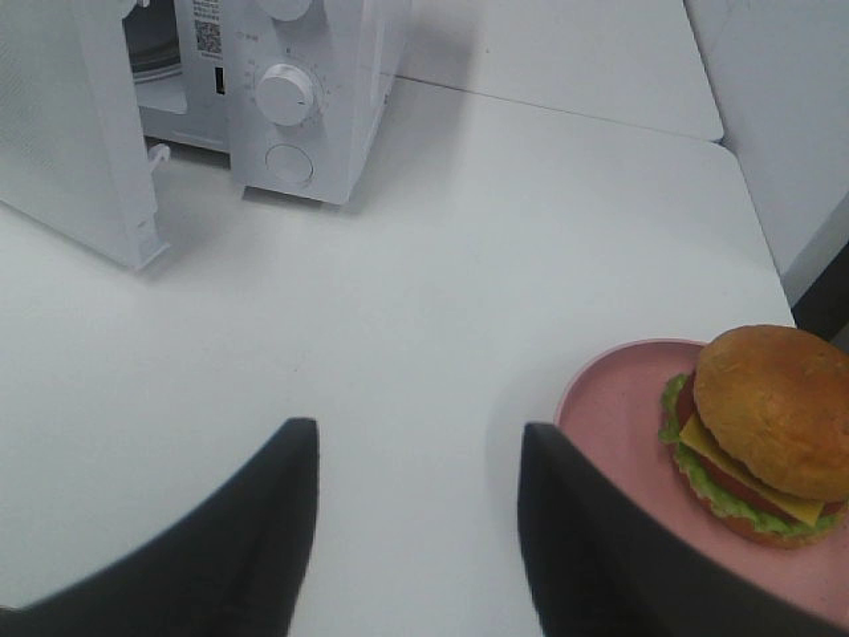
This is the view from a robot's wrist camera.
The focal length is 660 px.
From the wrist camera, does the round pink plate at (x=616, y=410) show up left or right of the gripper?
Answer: The answer is right.
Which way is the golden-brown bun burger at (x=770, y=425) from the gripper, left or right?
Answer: I'd say right.
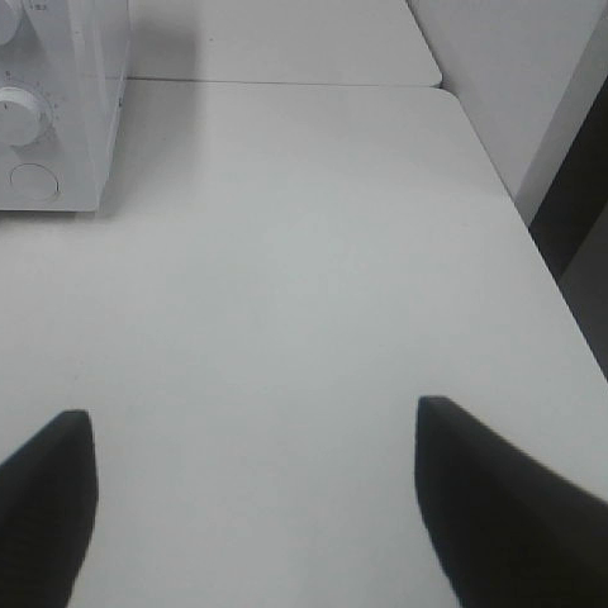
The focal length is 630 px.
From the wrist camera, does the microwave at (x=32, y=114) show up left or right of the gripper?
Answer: The answer is left.
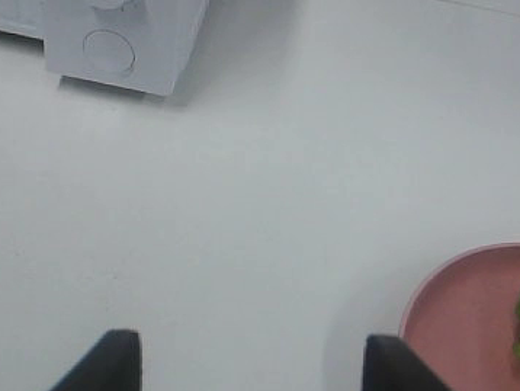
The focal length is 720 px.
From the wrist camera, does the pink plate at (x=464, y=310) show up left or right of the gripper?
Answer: The answer is right.
